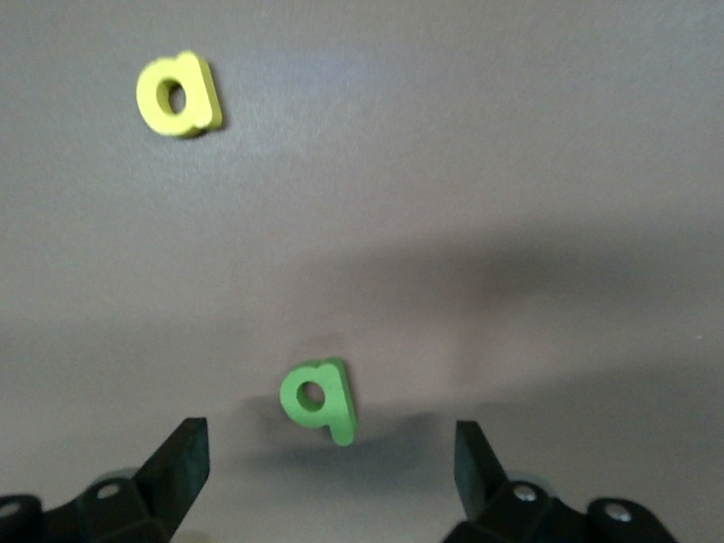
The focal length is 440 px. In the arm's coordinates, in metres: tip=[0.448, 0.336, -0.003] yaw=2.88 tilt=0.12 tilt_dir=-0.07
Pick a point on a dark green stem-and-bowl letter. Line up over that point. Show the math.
Dark green stem-and-bowl letter: at (318, 399)
Where the gripper would land: (336, 432)
Error right in the picture ≈ -0.007 m
Error up in the picture ≈ 0.012 m
Picture right, in the arm's axes = (cos(yaw), sin(yaw)) = (cos(2.88), sin(2.88)) = (-0.966, 0.259)
Picture up, in the arm's axes = (-sin(yaw), cos(yaw)) = (-0.259, -0.966)
Move = error right × picture right + error up × picture up = -0.007 × (-0.966, 0.259) + 0.012 × (-0.259, -0.966) = (0.004, -0.013) m
New position = tip + move = (0.448, 0.336) + (0.004, -0.013) = (0.452, 0.323) m
Length of the move = √(0.004² + (-0.013)²) = 0.014 m
Lined up already (within 0.02 m)? 0.014 < 0.02, so yes
